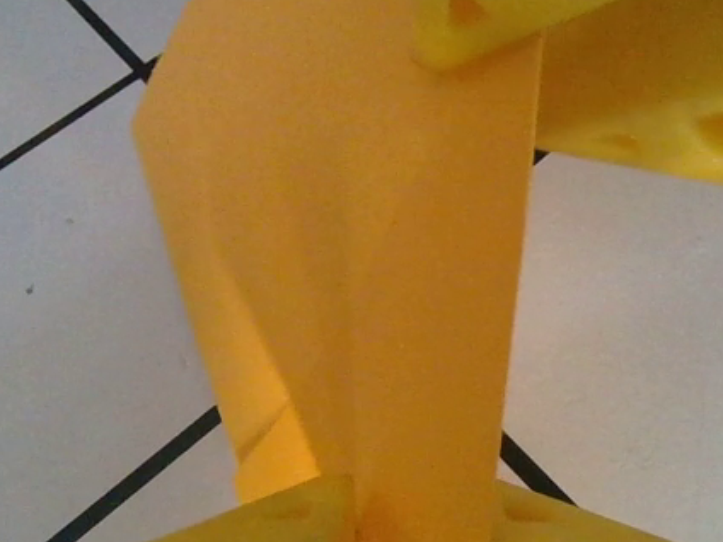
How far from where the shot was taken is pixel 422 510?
0.278ft

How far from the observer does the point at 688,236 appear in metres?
0.137

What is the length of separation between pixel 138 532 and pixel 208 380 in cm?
3.1

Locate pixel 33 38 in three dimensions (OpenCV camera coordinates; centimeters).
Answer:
(-10.0, -7.1, 20.9)

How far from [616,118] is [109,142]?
144 mm

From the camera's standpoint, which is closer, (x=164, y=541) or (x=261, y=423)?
(x=164, y=541)

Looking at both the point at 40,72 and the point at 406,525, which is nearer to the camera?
the point at 406,525

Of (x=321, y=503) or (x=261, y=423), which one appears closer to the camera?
(x=321, y=503)

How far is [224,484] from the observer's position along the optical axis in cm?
13.0

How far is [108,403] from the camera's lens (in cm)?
14.3

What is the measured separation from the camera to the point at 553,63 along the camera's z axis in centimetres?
7.6

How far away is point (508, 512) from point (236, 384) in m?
0.071

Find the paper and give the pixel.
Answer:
[350, 229]

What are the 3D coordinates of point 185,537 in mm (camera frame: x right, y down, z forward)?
(-19, 29, 74)

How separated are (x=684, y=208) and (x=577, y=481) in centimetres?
6.3

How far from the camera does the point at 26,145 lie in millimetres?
186

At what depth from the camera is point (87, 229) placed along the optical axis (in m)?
0.168

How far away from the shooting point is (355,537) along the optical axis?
0.306 feet
